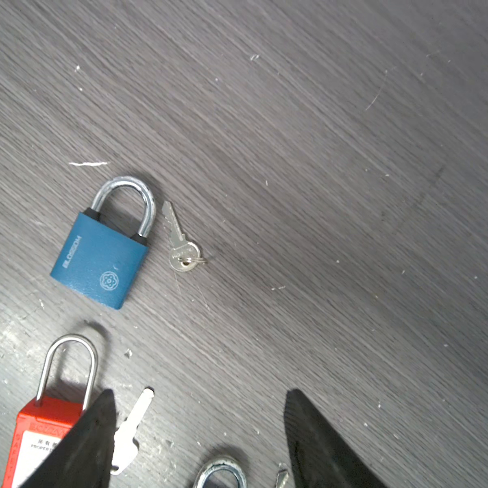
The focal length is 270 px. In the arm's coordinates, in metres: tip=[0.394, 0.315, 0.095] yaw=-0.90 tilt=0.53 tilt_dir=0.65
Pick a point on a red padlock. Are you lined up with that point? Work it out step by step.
Red padlock: at (48, 417)
Spot straight below the gripper: (198, 338)
Error right in the image: about -0.082 m
Error up in the image: about -0.034 m
Image right, in the arm's axes = (cos(yaw), sin(yaw)) = (cos(-0.90), sin(-0.90)) = (0.622, -0.783)
Image up, in the arm's axes = (-sin(yaw), cos(yaw)) = (0.783, 0.622)
Move = error right * image right + error up * image up = -0.082 * (0.622, -0.783) + (-0.034) * (0.783, 0.622) = (-0.078, 0.043) m
New position = tip + move = (0.394, 0.315) + (-0.078, 0.043) = (0.316, 0.358) m
Distance to move = sqrt((-0.078)^2 + 0.043^2) = 0.089 m
Lined up (within 0.02 m)? 0.089 >= 0.02, so no
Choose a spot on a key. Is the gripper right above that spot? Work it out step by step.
Key: at (124, 453)
Spot straight below the gripper: (198, 338)
Error right in the image: about -0.046 m
Error up in the image: about -0.066 m
Image right, in the arm's axes = (cos(yaw), sin(yaw)) = (cos(-0.90), sin(-0.90)) = (0.622, -0.783)
Image up, in the arm's axes = (-sin(yaw), cos(yaw)) = (0.783, 0.622)
Move = error right * image right + error up * image up = -0.046 * (0.622, -0.783) + (-0.066) * (0.783, 0.622) = (-0.080, -0.005) m
New position = tip + move = (0.394, 0.315) + (-0.080, -0.005) = (0.314, 0.310) m
Distance to move = sqrt((-0.080)^2 + (-0.005)^2) = 0.080 m
Lined up (within 0.02 m)? 0.080 >= 0.02, so no
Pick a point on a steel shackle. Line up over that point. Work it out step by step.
Steel shackle: at (70, 338)
Spot straight below the gripper: (198, 338)
Error right in the image: about -0.075 m
Error up in the image: about 0.004 m
Image right, in the arm's axes = (cos(yaw), sin(yaw)) = (cos(-0.90), sin(-0.90)) = (0.622, -0.783)
Image up, in the arm's axes = (-sin(yaw), cos(yaw)) = (0.783, 0.622)
Move = error right * image right + error up * image up = -0.075 * (0.622, -0.783) + 0.004 * (0.783, 0.622) = (-0.044, 0.061) m
New position = tip + move = (0.394, 0.315) + (-0.044, 0.061) = (0.350, 0.376) m
Distance to move = sqrt((-0.044)^2 + 0.061^2) = 0.075 m
Lined up to begin with (within 0.02 m)? 0.075 >= 0.02, so no
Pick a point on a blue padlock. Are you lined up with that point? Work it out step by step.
Blue padlock: at (100, 258)
Spot straight below the gripper: (198, 338)
Error right in the image: about -0.056 m
Error up in the image: about 0.047 m
Image right, in the arm's axes = (cos(yaw), sin(yaw)) = (cos(-0.90), sin(-0.90)) = (0.622, -0.783)
Image up, in the arm's axes = (-sin(yaw), cos(yaw)) = (0.783, 0.622)
Move = error right * image right + error up * image up = -0.056 * (0.622, -0.783) + 0.047 * (0.783, 0.622) = (0.002, 0.073) m
New position = tip + move = (0.394, 0.315) + (0.002, 0.073) = (0.396, 0.388) m
Distance to move = sqrt(0.002^2 + 0.073^2) = 0.073 m
Lined up (within 0.02 m)? 0.073 >= 0.02, so no
